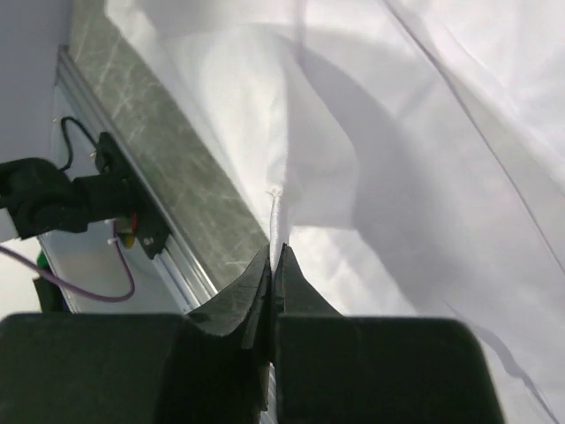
What's the range from the camera to pixel (521, 51)? Relative to the camera, pixel (521, 51) sits at a depth of 168 millimeters.
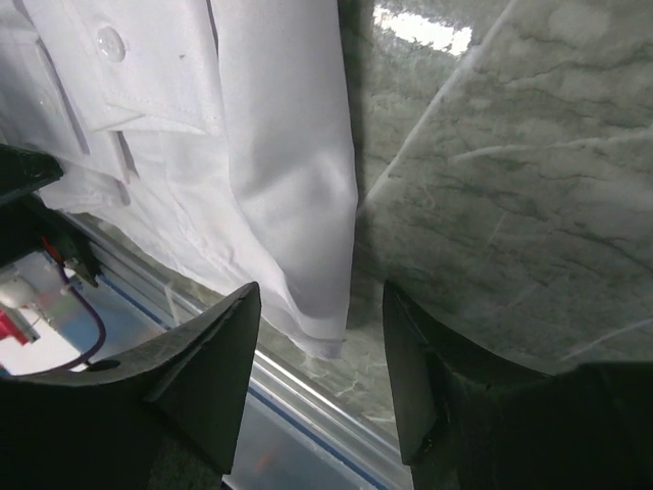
What's the range from the camera to pixel (513, 330)? Relative to the camera, pixel (513, 330) sits at a depth of 126 millimeters.
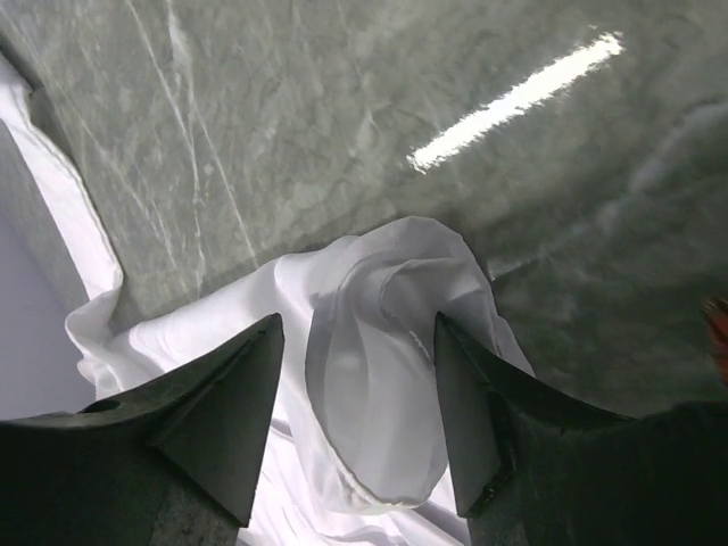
What's the range from the camera to pixel (600, 39)? Relative to the camera, pixel (600, 39) sits at a depth of 87 millimeters.
